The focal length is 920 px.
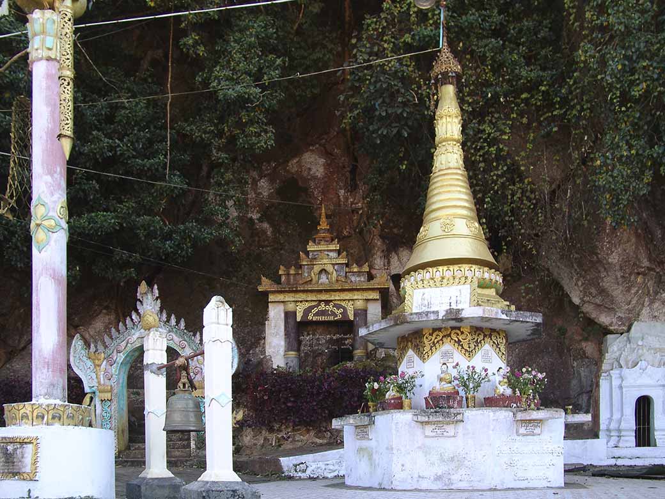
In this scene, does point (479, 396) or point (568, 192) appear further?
point (568, 192)

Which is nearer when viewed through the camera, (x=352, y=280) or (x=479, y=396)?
(x=479, y=396)

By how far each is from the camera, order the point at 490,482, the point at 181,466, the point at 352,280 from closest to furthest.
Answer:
the point at 490,482
the point at 181,466
the point at 352,280

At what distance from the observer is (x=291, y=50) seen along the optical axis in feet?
67.4

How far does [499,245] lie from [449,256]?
6.80 m

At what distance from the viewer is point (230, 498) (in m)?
8.62

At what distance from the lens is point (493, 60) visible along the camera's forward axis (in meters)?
18.3

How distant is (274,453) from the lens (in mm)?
16953

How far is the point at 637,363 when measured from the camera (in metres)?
16.9

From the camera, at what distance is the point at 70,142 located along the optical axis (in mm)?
10758

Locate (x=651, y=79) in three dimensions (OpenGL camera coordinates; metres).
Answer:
(5.44, 2.89, -15.60)

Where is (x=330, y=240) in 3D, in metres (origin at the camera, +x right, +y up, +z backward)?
(-0.04, 0.19, -20.56)

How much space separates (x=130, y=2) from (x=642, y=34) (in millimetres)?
10911

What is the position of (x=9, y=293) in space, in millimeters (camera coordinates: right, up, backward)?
(-7111, -966, -20188)

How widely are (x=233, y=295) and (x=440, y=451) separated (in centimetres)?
1012

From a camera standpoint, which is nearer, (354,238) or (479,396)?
(479,396)

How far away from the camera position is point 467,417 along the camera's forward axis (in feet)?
40.1

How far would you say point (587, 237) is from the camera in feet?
58.3

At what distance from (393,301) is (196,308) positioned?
461cm

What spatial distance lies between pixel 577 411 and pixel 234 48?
33.1 feet

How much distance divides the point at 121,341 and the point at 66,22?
287 inches

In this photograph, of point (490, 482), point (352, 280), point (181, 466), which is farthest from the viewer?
point (352, 280)

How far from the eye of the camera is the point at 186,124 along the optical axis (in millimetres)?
19969
